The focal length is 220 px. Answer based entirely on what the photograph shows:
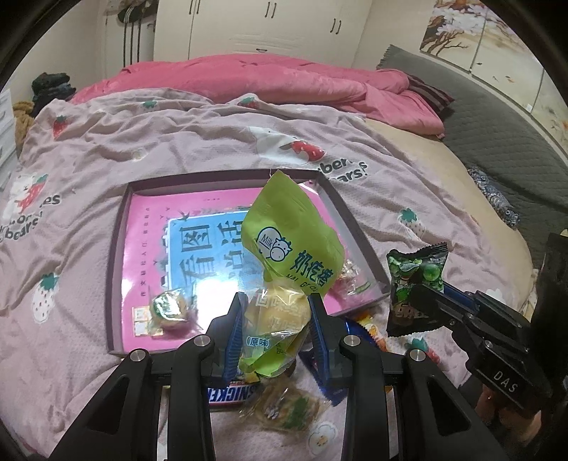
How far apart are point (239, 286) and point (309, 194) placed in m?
0.18

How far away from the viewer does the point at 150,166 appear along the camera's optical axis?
0.994 feet

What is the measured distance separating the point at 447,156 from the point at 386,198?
973 mm

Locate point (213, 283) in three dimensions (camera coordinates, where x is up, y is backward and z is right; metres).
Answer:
(-0.043, -0.220, -0.069)

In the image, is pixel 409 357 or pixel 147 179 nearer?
pixel 409 357

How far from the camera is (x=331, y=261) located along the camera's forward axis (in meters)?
0.11

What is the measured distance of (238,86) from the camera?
52.0 cm

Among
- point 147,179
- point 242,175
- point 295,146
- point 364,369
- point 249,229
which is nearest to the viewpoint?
point 364,369

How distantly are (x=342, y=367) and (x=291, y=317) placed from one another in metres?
0.03

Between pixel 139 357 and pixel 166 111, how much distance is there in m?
0.53

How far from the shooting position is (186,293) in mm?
205

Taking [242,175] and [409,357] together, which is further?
[242,175]

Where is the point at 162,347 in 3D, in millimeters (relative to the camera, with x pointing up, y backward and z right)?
(-98, -166, -109)

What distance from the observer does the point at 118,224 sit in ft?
0.68

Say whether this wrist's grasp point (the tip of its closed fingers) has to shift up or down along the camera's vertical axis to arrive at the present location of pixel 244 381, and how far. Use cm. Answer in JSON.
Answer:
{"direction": "down", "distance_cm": 8.4}

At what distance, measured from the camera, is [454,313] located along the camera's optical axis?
0.332 feet

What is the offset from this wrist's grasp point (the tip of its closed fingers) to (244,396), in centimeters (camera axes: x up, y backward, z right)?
(-9.7, -2.2, -3.0)

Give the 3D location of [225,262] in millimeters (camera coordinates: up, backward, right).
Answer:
(-22, -238, -60)

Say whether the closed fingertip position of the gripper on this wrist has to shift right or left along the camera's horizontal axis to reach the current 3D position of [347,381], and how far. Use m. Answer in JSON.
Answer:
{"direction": "right", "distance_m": 0.024}

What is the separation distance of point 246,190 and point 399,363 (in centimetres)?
29.5

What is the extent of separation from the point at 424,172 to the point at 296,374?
1.820ft

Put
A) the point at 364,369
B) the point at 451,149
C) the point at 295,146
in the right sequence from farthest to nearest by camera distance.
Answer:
the point at 451,149 → the point at 295,146 → the point at 364,369

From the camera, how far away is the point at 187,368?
0.06 meters

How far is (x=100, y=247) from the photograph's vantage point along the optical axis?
0.661 feet

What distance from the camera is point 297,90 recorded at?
0.61 meters

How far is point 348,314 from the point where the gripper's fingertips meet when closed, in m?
0.11

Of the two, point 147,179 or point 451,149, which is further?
point 451,149
